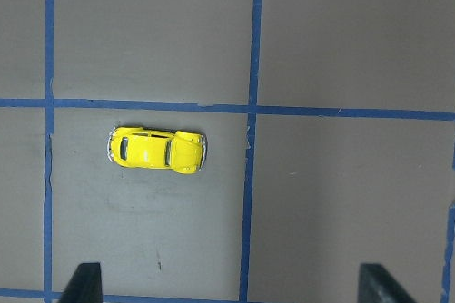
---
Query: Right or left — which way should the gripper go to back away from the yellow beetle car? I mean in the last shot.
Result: Right.
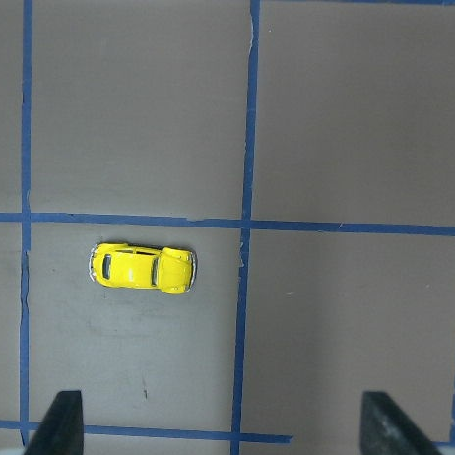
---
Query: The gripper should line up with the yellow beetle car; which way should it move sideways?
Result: Left.
